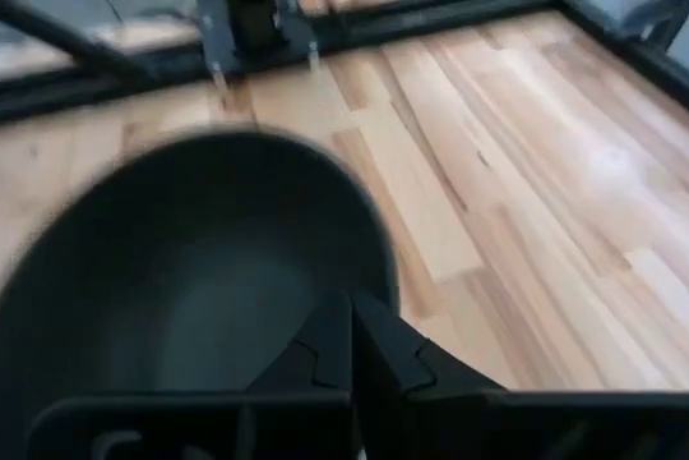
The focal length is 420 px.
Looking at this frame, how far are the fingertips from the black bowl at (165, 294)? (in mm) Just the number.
110
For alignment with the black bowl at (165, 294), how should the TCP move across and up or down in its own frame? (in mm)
78 to the left, then 36 down
